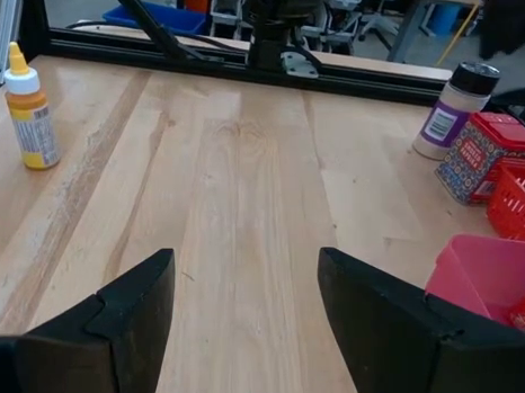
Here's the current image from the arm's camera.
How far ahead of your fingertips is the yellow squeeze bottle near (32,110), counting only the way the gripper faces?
approx. 9.3 in
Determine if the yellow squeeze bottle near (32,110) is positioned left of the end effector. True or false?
true
